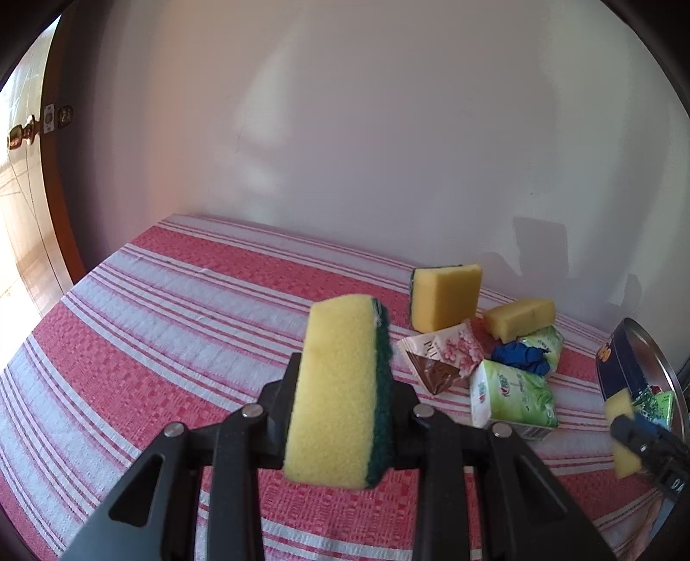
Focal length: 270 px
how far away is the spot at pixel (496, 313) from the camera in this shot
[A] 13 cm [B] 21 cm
B
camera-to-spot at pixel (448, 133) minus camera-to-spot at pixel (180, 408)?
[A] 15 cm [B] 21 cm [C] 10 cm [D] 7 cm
C
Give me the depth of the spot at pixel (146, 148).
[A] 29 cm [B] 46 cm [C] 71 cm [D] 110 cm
A
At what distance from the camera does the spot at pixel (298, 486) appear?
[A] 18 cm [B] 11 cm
B
